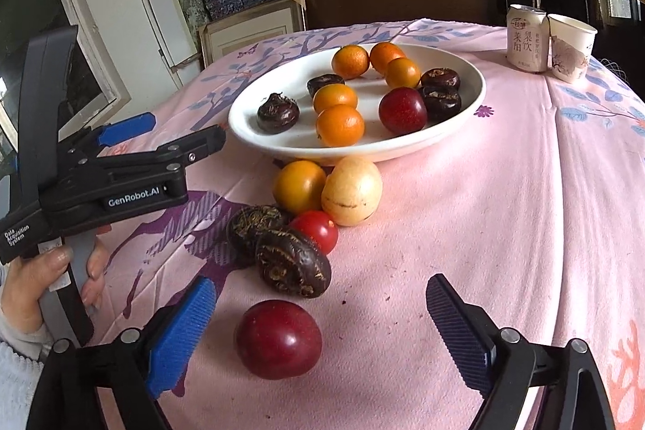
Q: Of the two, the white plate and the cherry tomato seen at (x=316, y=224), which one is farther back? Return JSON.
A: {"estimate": "white plate"}
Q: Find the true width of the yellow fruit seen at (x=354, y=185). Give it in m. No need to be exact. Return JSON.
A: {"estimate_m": 0.03}
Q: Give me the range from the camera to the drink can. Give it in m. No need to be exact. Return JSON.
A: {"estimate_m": 0.23}
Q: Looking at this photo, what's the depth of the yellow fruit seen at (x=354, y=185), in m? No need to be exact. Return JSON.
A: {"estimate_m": 0.16}
